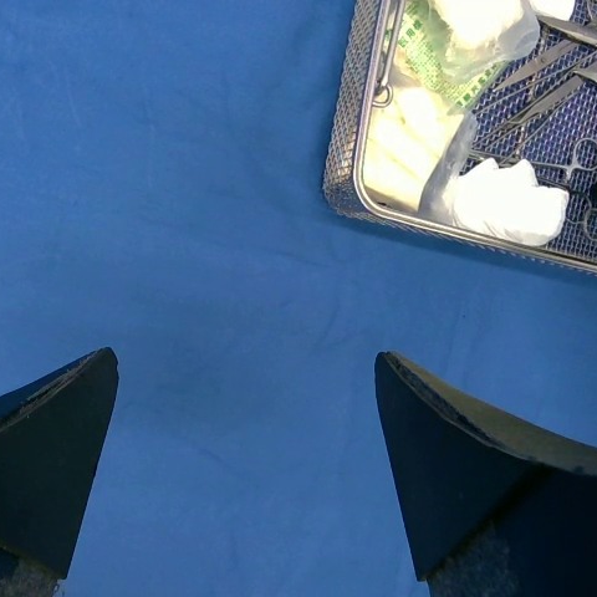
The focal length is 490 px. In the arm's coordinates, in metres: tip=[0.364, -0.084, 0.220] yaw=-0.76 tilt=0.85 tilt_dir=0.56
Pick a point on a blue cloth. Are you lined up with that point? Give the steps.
Blue cloth: at (96, 168)
Where the gripper would land if it went straight down: (181, 307)
Error right in the picture ≈ -0.055 m
Error up in the picture ≈ 0.093 m
Picture right, in the arm's axes = (cos(yaw), sin(yaw)) = (cos(-0.76), sin(-0.76)) = (0.725, -0.689)
Picture up, in the arm's axes = (-sin(yaw), cos(yaw)) = (0.689, 0.725)
Move = error right * picture right + error up * picture up = -0.055 * (0.725, -0.689) + 0.093 * (0.689, 0.725) = (0.024, 0.105) m
Goal = tip + move = (0.364, -0.084) + (0.024, 0.105) = (0.388, 0.021) m
Distance to move = sqrt(0.024^2 + 0.105^2) = 0.108 m
Lined up (within 0.02 m)? 0.108 >= 0.02, so no
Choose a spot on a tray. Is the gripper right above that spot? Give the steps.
Tray: at (591, 248)
Where the gripper would land if it went straight down: (181, 307)
Error right in the picture ≈ 0.356 m
Error up in the picture ≈ 0.048 m
Picture right, in the arm's axes = (cos(yaw), sin(yaw)) = (cos(-0.76), sin(-0.76)) = (0.725, -0.689)
Picture up, in the arm's axes = (-sin(yaw), cos(yaw)) = (0.689, 0.725)
Move = error right * picture right + error up * picture up = 0.356 * (0.725, -0.689) + 0.048 * (0.689, 0.725) = (0.291, -0.210) m
Goal = tip + move = (0.364, -0.084) + (0.291, -0.210) = (0.655, -0.294) m
Distance to move = sqrt(0.291^2 + (-0.210)^2) = 0.359 m
Lined up (within 0.02 m)? 0.359 >= 0.02, so no
